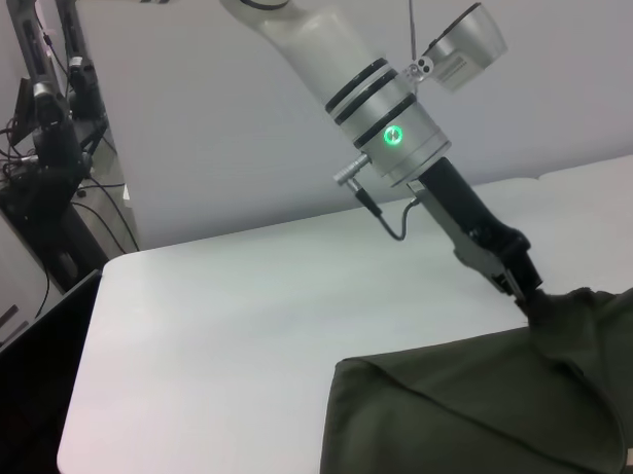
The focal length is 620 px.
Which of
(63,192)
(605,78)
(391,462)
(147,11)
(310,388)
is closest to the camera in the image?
(391,462)

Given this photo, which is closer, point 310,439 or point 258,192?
point 310,439

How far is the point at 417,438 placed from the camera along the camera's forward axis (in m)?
0.429

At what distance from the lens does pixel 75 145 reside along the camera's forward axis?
5.344ft

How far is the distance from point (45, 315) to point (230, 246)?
0.757ft

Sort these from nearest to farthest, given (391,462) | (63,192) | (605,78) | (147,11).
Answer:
(391,462) < (147,11) < (605,78) < (63,192)

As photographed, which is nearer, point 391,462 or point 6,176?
point 391,462

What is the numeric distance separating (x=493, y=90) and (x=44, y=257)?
1.455 meters

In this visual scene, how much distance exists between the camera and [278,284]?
69.1 centimetres

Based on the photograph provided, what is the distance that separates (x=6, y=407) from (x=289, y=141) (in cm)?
45.5

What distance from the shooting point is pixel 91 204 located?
204.7 cm

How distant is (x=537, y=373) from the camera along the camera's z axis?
0.475 meters

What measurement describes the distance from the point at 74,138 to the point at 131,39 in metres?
0.957

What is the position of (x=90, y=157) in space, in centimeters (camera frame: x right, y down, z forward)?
(-61.1, -21.4, 170.9)

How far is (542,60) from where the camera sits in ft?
2.776

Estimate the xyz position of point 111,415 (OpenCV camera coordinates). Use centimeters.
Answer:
(-16.8, 14.7, 51.6)

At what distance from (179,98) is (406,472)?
55.6cm

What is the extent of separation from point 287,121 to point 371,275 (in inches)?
10.27

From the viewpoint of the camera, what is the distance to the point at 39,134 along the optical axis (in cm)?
157.0

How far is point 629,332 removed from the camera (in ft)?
1.654

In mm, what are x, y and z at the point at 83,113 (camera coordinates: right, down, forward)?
(-776, -413, 2116)

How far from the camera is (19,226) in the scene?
70.69 inches
